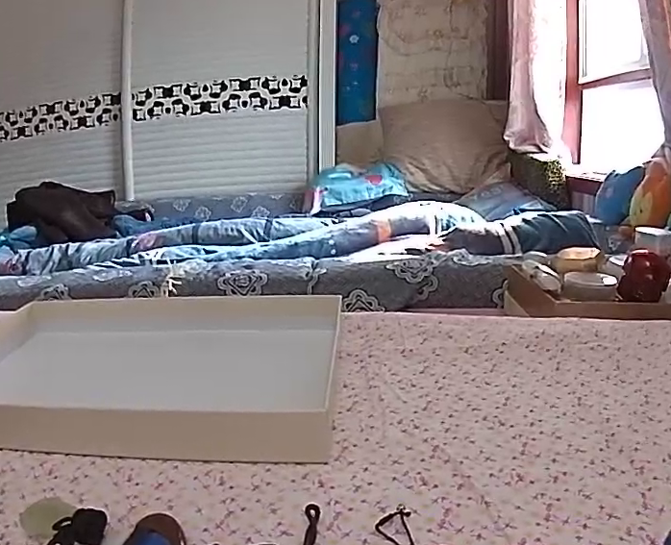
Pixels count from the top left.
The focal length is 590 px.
Question: How far back from the lens is the surface at x=487, y=27? A rough figure will do.
Answer: About 2.8 metres

Question: How far back from the lens is the surface at x=459, y=531? A rough figure will do.
Answer: About 0.3 metres

Question: between the surface at x=467, y=433 and the surface at x=608, y=182 which is further from camera
Answer: The surface at x=608, y=182

Question: Give the depth of the surface at x=192, y=172 relative to the camera. A rough figure will do.
Answer: About 2.9 metres

Question: Work out which of the surface at x=645, y=38 and the surface at x=416, y=23 is closer to the camera.
Answer: The surface at x=645, y=38

Question: I'd like to know the distance between the surface at x=645, y=38 and the surface at x=192, y=172. A rough figure will do.
Answer: About 2.2 metres

Question: Determine the distance from the surface at x=467, y=433 to the surface at x=416, y=23. A rough figure will do.
Answer: About 2.8 metres

Question: Any idea how far the surface at x=487, y=27 is from the surface at x=459, y=531? A rough figure will do.
Answer: About 2.9 metres

